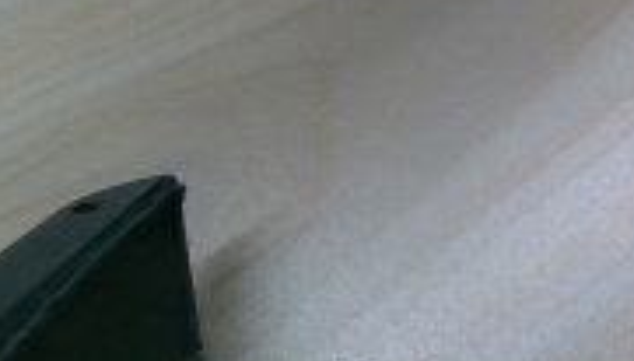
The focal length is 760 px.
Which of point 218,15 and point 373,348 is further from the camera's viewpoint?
point 218,15

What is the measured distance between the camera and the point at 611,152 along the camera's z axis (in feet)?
0.339

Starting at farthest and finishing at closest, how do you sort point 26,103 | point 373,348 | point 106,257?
point 26,103 → point 373,348 → point 106,257

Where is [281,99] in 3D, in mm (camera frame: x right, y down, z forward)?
(-5, -12, 116)

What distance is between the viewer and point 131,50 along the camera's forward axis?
0.125m

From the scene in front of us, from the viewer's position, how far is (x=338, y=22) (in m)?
0.120

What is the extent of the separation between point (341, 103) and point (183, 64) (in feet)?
0.083

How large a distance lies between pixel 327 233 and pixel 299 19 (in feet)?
0.119

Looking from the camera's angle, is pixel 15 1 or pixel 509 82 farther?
pixel 15 1

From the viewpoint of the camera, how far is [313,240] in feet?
0.348

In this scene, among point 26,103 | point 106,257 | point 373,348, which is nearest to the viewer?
point 106,257

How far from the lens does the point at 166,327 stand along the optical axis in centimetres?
8.7

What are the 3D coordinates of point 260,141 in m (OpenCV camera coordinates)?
(-0.007, -0.006, 0.114)

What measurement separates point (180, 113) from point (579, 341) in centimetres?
6.6

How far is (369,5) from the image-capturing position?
0.121 meters

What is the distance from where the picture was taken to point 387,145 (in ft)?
0.360

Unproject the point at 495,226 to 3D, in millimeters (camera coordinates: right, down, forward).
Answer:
(24, 6, 102)

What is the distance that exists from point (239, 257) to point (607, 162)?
53 millimetres

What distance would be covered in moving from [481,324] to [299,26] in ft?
0.179

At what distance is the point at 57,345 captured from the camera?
71mm

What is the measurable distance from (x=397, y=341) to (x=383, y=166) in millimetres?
25

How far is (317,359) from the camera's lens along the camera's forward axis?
99 mm
